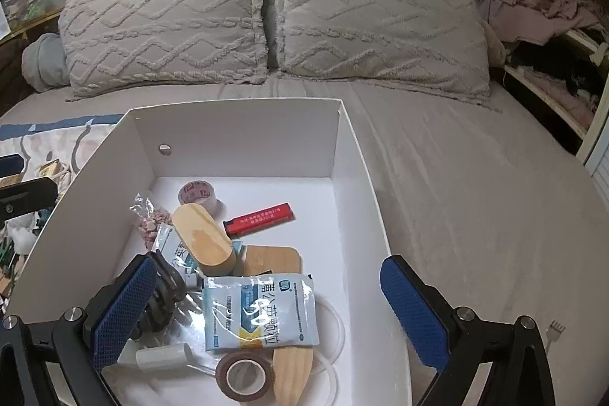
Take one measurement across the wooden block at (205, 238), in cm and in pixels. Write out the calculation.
Actual span ≈ 3.8 cm
Opposite edges: (189, 250), (222, 228)
Span in pixels = √((222 − 189)² + (250 − 228)²) = 40 px
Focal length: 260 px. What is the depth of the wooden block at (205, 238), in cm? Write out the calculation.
Distance = focal length × actual span ÷ span in pixels = 260 × 3.8 ÷ 40 = 24.7 cm
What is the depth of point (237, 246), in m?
0.265
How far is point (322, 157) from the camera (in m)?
0.323
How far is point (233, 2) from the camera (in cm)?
55.4
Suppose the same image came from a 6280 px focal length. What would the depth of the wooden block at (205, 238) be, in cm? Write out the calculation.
Distance = focal length × actual span ÷ span in pixels = 6280 × 3.8 ÷ 40 = 596.6 cm
